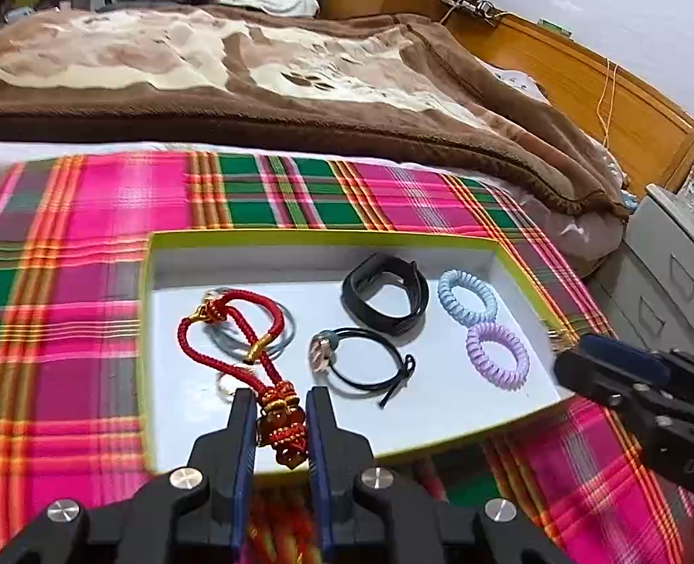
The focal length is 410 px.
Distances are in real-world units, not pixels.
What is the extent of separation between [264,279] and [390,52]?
148.2 cm

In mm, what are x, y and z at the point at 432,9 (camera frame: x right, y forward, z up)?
(500, 1723, 1392)

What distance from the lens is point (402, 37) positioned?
1499 millimetres

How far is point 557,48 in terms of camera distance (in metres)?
1.308

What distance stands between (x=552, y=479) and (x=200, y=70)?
0.887 m

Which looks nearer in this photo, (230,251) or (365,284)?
(230,251)

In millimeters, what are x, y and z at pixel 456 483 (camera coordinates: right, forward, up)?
(64, 199, -109)

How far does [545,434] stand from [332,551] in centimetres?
23.2

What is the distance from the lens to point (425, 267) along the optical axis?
12.45 inches

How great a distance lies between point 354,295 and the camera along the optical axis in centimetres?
25.7

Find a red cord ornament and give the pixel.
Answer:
(243, 333)

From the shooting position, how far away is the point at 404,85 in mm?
1101

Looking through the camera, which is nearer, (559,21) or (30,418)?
(30,418)

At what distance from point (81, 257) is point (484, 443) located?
0.940 ft

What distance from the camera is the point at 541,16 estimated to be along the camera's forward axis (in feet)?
4.591

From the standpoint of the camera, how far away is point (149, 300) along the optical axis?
0.671 ft

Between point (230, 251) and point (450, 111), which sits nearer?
point (230, 251)

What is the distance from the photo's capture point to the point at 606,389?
0.493ft
